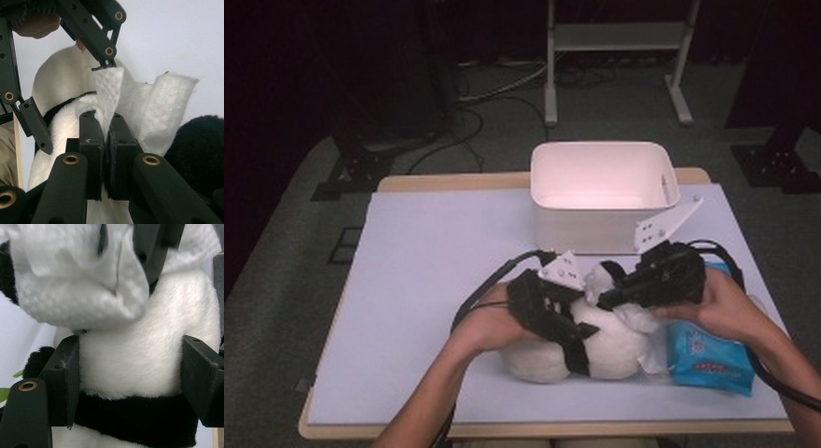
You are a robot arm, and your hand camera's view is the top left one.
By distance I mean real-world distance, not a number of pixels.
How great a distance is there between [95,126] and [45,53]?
329mm

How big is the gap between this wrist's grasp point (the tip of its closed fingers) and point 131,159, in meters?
0.04

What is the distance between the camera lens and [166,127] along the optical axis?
9.3 centimetres

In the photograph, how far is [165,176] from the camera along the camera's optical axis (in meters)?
0.06

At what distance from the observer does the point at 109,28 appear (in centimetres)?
13.4

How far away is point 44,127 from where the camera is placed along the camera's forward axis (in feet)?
0.41

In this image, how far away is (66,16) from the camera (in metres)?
0.12

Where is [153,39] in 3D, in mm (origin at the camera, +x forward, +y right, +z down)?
(376, 72, -129)

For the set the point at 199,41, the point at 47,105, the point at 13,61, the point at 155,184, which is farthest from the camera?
the point at 199,41

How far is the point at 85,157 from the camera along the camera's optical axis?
0.07 meters

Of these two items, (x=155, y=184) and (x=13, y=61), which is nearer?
(x=155, y=184)

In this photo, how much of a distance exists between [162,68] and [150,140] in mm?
267

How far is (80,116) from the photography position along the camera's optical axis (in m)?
0.10

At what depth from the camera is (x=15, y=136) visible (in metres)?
0.30

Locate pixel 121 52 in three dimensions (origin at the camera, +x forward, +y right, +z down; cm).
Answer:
(36.4, 1.4, -10.4)

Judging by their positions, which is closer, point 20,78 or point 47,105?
point 47,105

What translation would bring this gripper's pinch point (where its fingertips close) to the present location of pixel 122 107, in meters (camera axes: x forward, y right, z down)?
(0.000, 0.015, -0.009)

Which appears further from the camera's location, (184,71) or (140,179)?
(184,71)

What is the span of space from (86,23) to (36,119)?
66 mm

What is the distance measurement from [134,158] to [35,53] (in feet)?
1.19

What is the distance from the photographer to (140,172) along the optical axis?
0.07 metres

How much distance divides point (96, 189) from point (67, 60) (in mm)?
153

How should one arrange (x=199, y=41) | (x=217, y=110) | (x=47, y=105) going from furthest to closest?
1. (x=199, y=41)
2. (x=217, y=110)
3. (x=47, y=105)

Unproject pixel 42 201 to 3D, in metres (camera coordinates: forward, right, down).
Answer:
(0.049, -0.018, 0.023)

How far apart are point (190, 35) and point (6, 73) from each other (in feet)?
1.14

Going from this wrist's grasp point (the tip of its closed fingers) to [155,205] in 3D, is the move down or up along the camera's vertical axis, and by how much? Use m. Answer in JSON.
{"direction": "down", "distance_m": 0.018}

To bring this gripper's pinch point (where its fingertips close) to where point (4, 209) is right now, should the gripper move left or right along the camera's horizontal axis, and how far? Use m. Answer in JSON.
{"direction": "left", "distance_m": 0.017}
